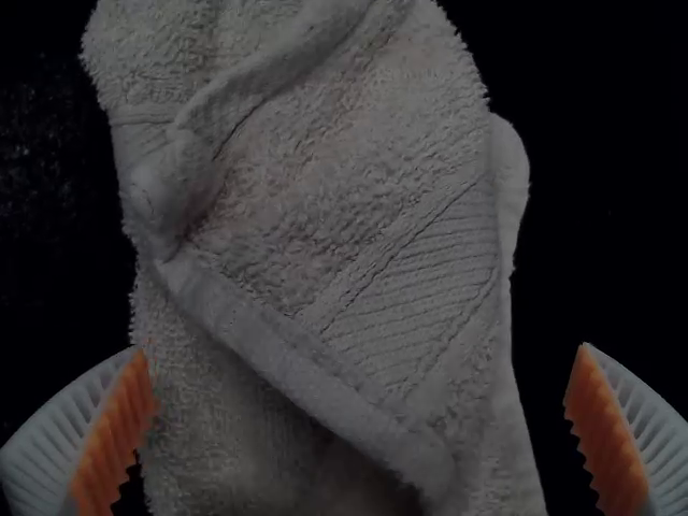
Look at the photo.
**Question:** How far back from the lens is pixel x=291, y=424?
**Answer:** 12.4 cm

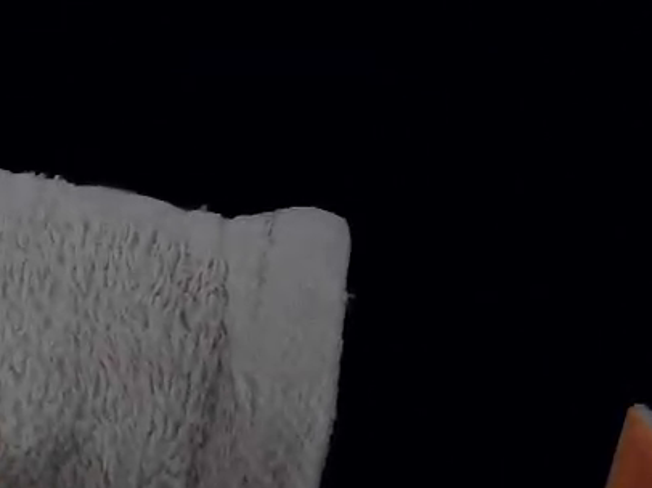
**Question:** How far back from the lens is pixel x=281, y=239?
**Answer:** 13.7 cm

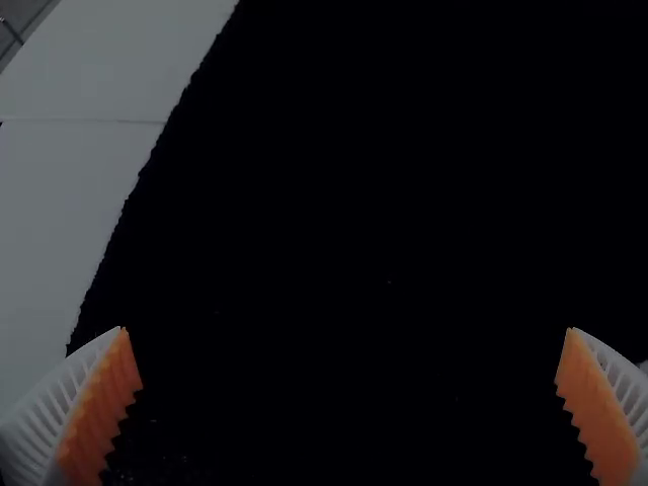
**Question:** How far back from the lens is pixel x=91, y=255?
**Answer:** 25.6 cm

